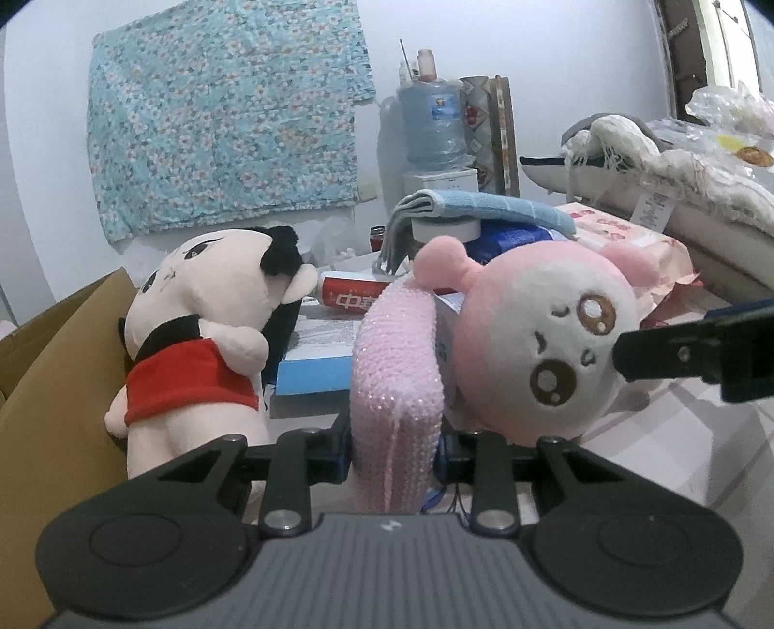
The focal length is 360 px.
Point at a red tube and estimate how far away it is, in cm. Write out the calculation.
Location: (353, 295)
Opposite edges: (348, 310), (356, 273)
Size in pixels = sqrt((356 - 348)**2 + (310 - 273)**2) = 38 px
True size ~ 3.0 cm
Depth = focal length * true size / size in pixels = 360 * 3.0 / 38 = 28.4 cm
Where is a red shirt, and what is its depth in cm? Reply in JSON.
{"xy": [194, 349], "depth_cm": 17.2}
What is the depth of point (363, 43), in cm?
125.3
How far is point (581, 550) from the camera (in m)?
0.046
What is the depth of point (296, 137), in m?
1.452
